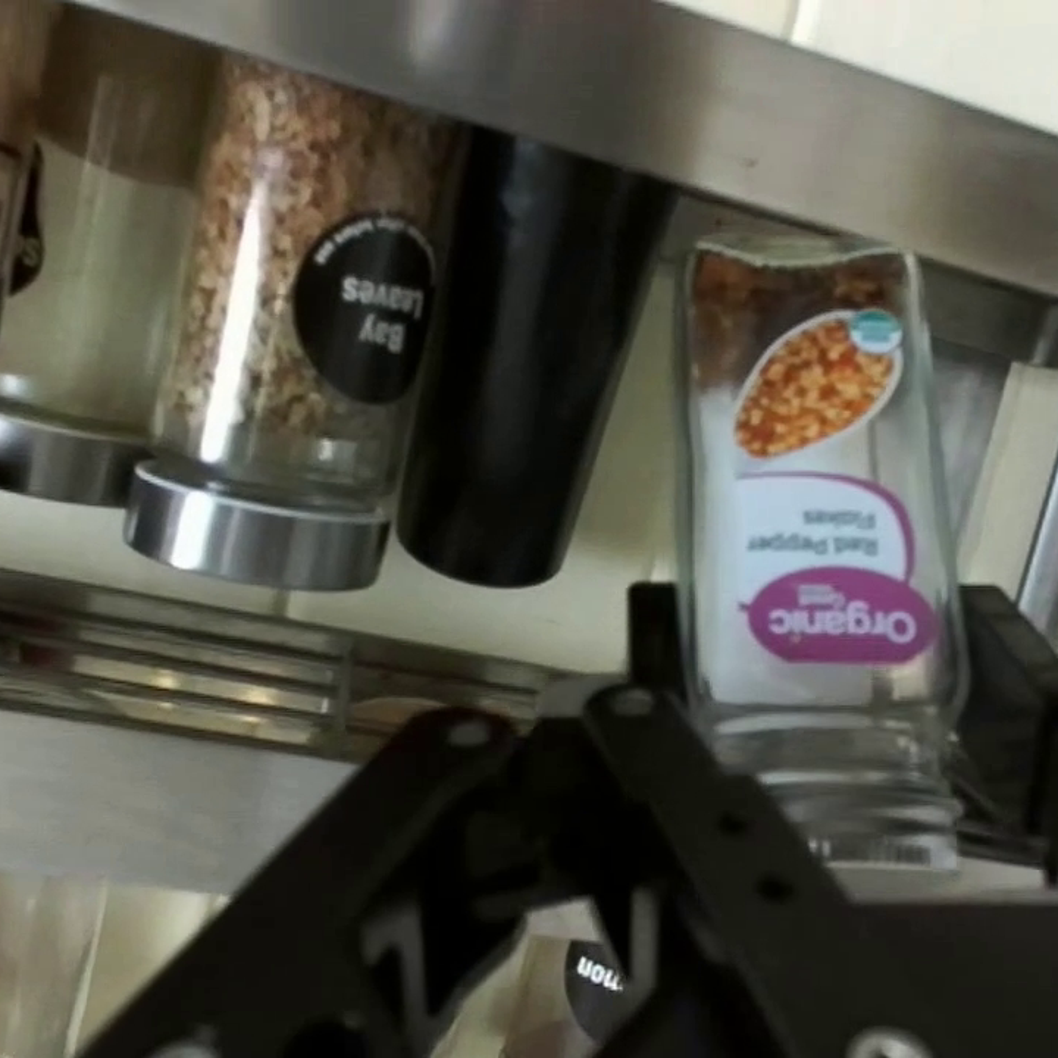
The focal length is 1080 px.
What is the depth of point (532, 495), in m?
0.214
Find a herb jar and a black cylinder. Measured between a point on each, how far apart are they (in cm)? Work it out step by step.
Herb jar: pixel (306, 310), depth ≈ 17.2 cm
Black cylinder: pixel (562, 218), depth ≈ 18.8 cm
Gap across the image ≈ 4.4 cm
Depth gap = 18.8 - 17.2 = 1.6 cm
Straight-line distance = sqrt(gap across the image^2 + depth gap^2) = sqrt(4.4^2 + 1.6^2) = 4.7 cm
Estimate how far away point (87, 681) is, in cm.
19.8
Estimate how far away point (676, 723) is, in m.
0.120
